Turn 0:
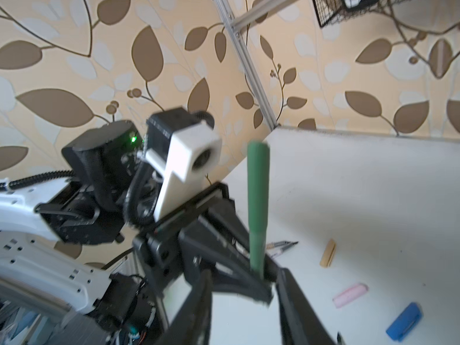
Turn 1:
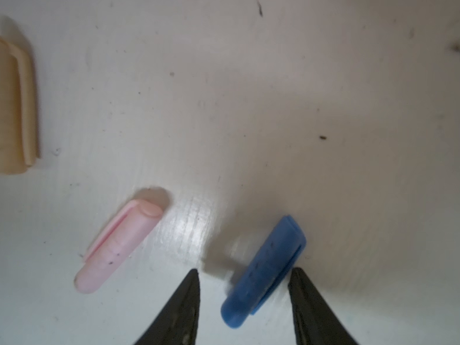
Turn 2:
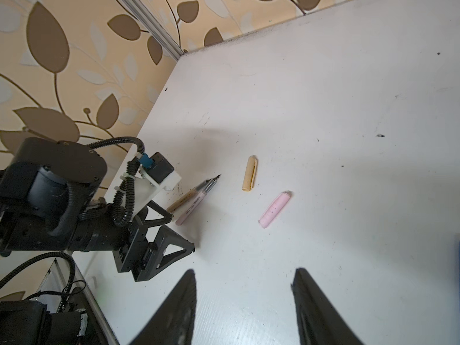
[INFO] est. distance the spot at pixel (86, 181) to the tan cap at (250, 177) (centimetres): 21
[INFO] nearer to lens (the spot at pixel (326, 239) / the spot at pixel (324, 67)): spot at pixel (326, 239)
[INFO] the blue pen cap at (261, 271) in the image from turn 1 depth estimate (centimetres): 9
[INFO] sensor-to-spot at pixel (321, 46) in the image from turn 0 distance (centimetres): 54
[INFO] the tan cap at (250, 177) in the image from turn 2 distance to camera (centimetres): 33
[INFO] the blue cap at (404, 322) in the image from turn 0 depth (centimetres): 26
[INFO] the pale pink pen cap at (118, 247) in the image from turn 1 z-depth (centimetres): 10
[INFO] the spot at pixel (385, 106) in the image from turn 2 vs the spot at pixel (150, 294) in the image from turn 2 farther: spot at pixel (150, 294) in the image from turn 2
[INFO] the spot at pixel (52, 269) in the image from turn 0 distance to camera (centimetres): 38
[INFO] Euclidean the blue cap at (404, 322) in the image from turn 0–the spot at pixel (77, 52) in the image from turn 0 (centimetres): 90
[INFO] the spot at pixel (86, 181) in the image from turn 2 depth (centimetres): 21
